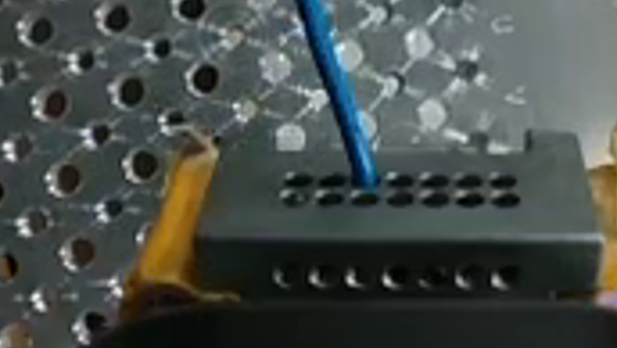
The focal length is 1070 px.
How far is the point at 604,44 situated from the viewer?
293 millimetres

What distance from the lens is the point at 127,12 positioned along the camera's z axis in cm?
29.1

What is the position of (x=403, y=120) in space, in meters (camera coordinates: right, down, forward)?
(0.026, -0.015, 0.292)

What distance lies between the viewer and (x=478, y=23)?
0.958ft

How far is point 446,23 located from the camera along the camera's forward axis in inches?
11.49

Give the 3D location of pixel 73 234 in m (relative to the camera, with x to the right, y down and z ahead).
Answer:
(-0.062, 0.016, 0.291)

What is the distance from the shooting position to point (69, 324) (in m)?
0.292

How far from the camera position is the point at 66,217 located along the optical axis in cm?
29.1

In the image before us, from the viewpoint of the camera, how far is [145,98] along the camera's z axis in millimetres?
290

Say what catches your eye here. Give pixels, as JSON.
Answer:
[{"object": "stiff connector", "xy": [382, 209]}]

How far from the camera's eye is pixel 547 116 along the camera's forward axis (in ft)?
0.961
